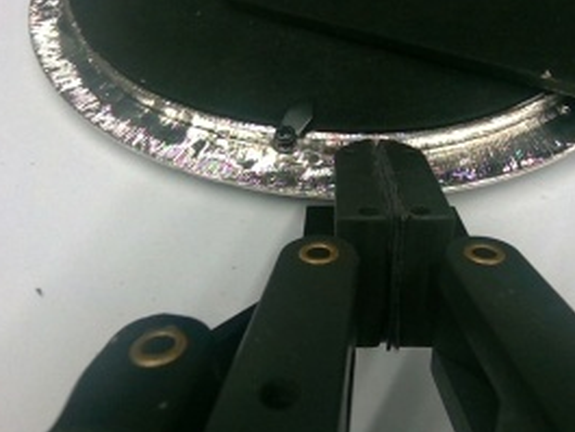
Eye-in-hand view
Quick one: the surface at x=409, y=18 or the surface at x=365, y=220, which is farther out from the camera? the surface at x=409, y=18
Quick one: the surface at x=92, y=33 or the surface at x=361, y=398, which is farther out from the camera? the surface at x=92, y=33
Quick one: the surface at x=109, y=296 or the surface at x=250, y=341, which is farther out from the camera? the surface at x=109, y=296
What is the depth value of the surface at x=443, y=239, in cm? 7.4 centimeters
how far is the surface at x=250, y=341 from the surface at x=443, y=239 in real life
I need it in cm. 3.5 centimeters
